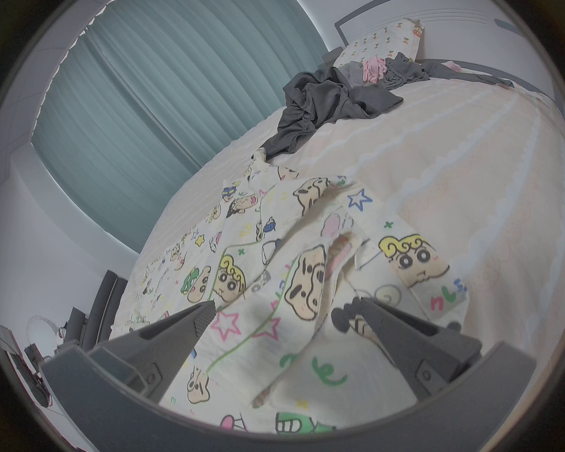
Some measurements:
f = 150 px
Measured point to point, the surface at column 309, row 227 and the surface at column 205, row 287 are 5.8 in apart.
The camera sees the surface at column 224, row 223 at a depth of 9.3 in.
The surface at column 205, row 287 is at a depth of 7.0 in.
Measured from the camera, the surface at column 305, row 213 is 5.8 in away.
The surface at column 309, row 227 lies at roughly 6.2 in from the camera.
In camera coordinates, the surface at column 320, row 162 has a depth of 8.7 in.
